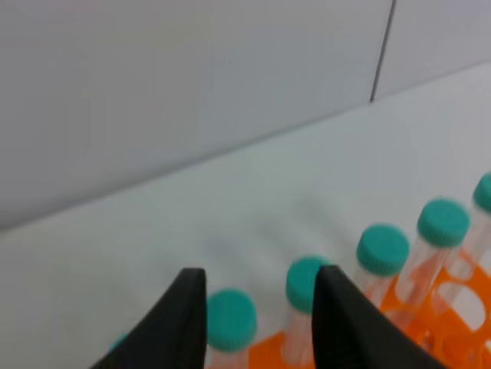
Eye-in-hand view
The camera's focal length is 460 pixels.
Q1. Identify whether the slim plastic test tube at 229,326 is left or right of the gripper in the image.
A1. Left, judging by the image.

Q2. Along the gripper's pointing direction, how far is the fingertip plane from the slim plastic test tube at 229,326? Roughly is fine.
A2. Estimated 4 centimeters.

